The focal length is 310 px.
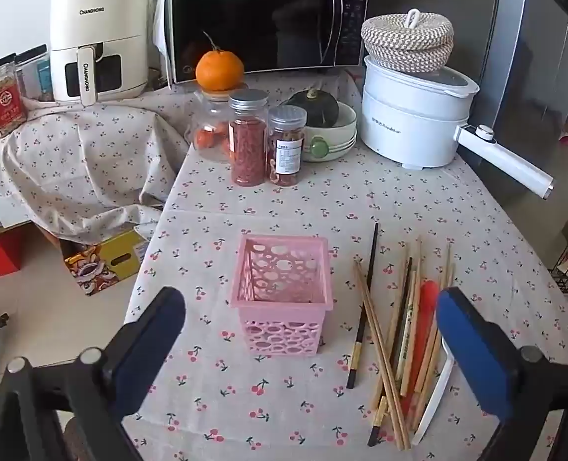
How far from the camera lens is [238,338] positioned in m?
0.30

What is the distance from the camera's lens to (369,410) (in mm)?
242

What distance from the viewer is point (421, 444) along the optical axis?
20.8 cm

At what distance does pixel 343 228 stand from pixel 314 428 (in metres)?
0.27

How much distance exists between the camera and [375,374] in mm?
270

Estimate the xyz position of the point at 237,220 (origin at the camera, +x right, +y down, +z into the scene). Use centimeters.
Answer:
(-6.5, -1.3, 42.8)

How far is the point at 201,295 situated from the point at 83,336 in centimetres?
48.9

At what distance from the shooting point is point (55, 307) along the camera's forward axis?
2.043 ft

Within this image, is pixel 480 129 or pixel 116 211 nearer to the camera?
pixel 480 129

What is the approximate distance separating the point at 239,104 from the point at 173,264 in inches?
9.04

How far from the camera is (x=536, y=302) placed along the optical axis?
307 millimetres

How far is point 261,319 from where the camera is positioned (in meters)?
0.24

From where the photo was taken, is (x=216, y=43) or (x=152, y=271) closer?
(x=152, y=271)

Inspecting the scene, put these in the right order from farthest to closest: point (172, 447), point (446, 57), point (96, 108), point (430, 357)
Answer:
point (96, 108), point (446, 57), point (430, 357), point (172, 447)

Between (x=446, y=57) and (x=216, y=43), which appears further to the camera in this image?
(x=216, y=43)

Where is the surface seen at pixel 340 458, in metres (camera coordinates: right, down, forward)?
(0.043, 0.201, 0.208)

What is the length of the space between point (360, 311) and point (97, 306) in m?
0.65

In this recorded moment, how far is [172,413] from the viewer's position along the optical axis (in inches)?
9.20

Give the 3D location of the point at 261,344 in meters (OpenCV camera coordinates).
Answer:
(-0.022, 0.106, 0.270)

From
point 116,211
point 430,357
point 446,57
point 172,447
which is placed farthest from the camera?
point 116,211

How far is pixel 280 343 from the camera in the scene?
0.881 ft

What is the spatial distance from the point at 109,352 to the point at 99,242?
0.67 meters

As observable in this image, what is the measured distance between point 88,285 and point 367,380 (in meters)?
0.68
